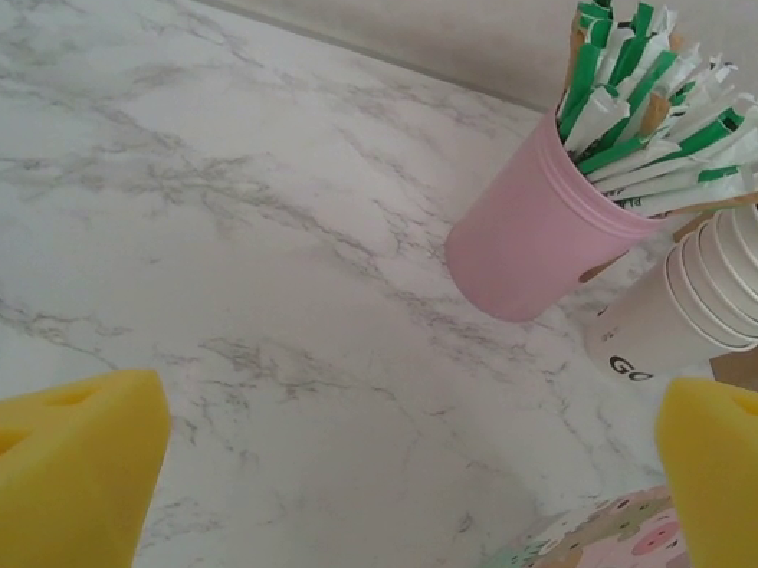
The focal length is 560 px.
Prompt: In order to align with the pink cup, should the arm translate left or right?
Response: For the pink cup, it's right.

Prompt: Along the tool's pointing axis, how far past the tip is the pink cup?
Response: Still 26.6cm.

